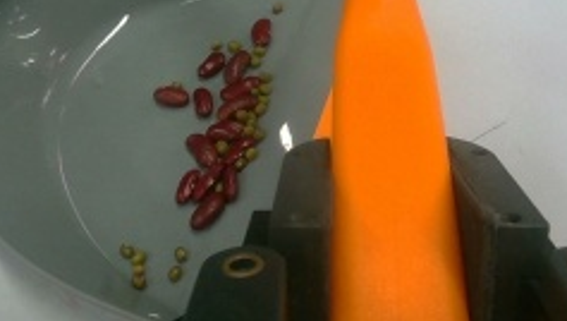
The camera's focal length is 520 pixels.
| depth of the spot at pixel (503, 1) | 23.5 centimetres |
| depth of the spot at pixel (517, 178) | 19.0 centimetres |
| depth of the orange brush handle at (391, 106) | 10.0 centimetres |
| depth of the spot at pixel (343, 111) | 10.2 centimetres |
